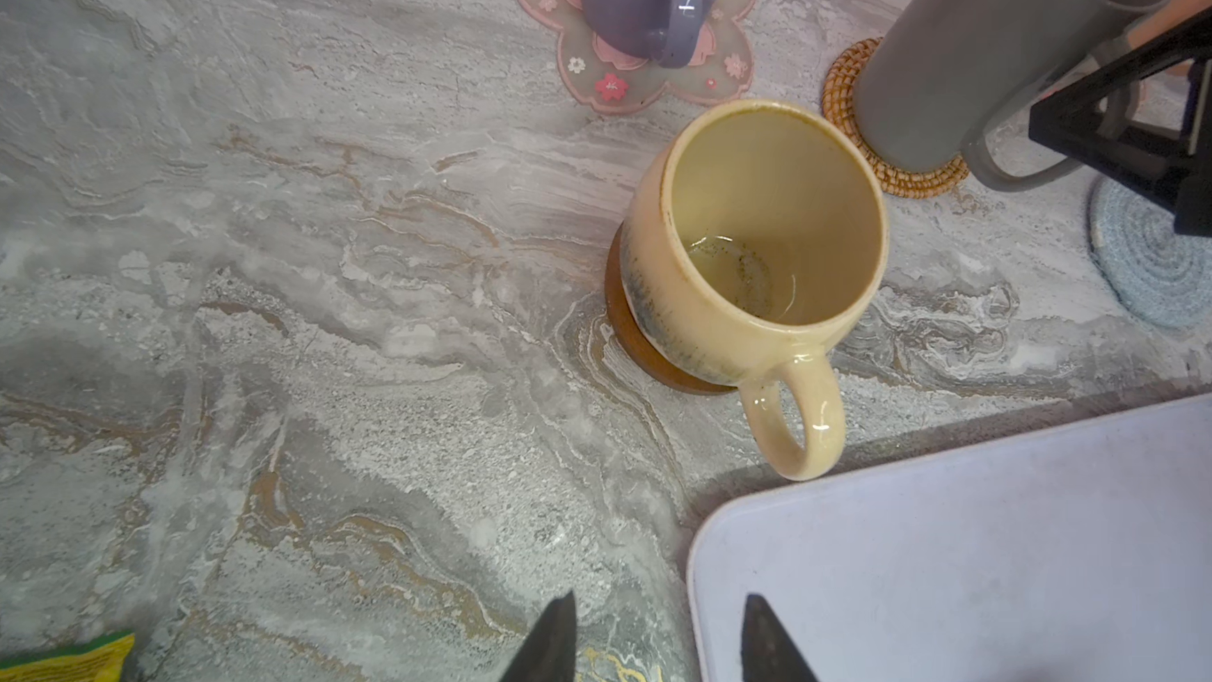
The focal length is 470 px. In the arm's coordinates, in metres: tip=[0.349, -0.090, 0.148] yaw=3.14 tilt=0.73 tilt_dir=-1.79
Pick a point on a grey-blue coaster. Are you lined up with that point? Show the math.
Grey-blue coaster: at (1162, 268)
Spot straight below the gripper: (608, 536)
Offset right in the image: about 0.363 m
Offset up in the image: about 0.149 m
Image right, in the arm's axes = (cos(yaw), sin(yaw)) = (cos(3.14), sin(3.14)) = (-1.000, 0.002)
Image up, in the arm's axes = (-sin(yaw), cos(yaw)) = (-0.002, -1.000)
Move = offset right * image right + offset up * image up = 0.363 * (-1.000, 0.002) + 0.149 * (-0.002, -1.000) = (-0.363, -0.148) m
Goal = tip + move = (0.349, -0.090) + (-0.363, -0.148) = (-0.014, -0.238) m
Length of the move = sqrt((-0.363)^2 + (-0.148)^2) = 0.392 m
Lined up (within 0.02 m)? 0.392 >= 0.02, so no
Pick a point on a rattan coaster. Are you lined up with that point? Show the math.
Rattan coaster: at (912, 184)
Spot straight below the gripper: (608, 536)
Offset right in the image: about 0.184 m
Offset up in the image: about 0.189 m
Image right, in the arm's axes = (cos(yaw), sin(yaw)) = (cos(3.14), sin(3.14)) = (-1.000, 0.002)
Image up, in the arm's axes = (-sin(yaw), cos(yaw)) = (-0.002, -1.000)
Move = offset right * image right + offset up * image up = 0.184 * (-1.000, 0.002) + 0.189 * (-0.002, -1.000) = (-0.184, -0.189) m
Goal = tip + move = (0.349, -0.090) + (-0.184, -0.189) = (0.165, -0.279) m
Length of the move = sqrt((-0.184)^2 + (-0.189)^2) = 0.264 m
Lined up (within 0.02 m)? 0.264 >= 0.02, so no
